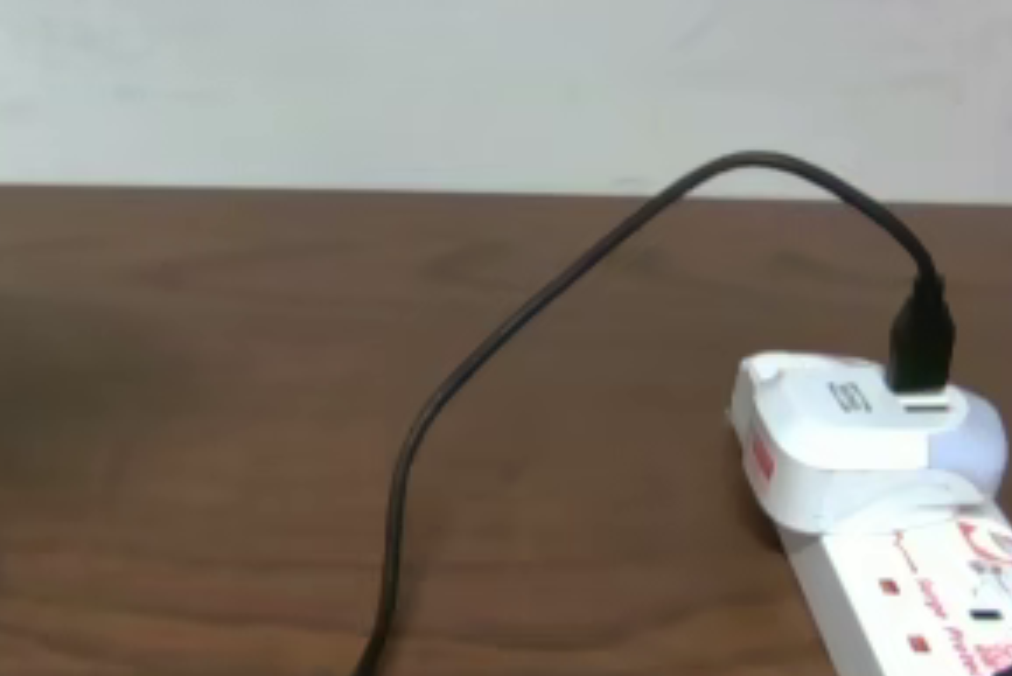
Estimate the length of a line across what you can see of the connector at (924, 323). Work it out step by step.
True size ≈ 3.2 cm
Edge pixels: (916, 388), (930, 277)
Apparent size = √((930 − 916)² + (388 − 277)²) = 112 px
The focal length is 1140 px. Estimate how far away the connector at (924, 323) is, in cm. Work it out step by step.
Depth = focal length × true size ÷ apparent size = 1140 × 3.2 ÷ 112 = 32.6 cm
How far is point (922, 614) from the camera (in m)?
0.30
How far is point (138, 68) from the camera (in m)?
0.57
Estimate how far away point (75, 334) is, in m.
0.48
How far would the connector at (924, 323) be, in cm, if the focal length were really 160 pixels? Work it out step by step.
Depth = focal length × true size ÷ apparent size = 160 × 3.2 ÷ 112 = 4.6 cm
